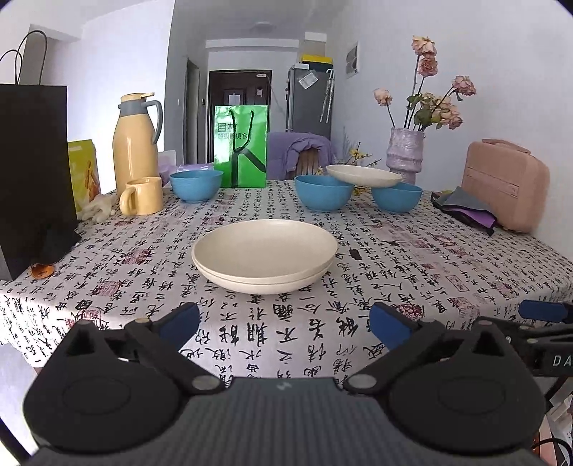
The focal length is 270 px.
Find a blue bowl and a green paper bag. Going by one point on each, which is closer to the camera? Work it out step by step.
Blue bowl: pixel (321, 193), depth: about 58.4 cm
Green paper bag: pixel (239, 146), depth: about 80.6 cm
Comparison: 58.4 < 80.6
Answer: blue bowl
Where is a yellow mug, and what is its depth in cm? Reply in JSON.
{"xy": [142, 198], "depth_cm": 54.9}
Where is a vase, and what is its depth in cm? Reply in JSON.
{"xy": [404, 152], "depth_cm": 81.5}
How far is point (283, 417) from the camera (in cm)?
4.7
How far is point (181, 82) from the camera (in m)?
2.940
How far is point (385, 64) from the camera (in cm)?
155.3
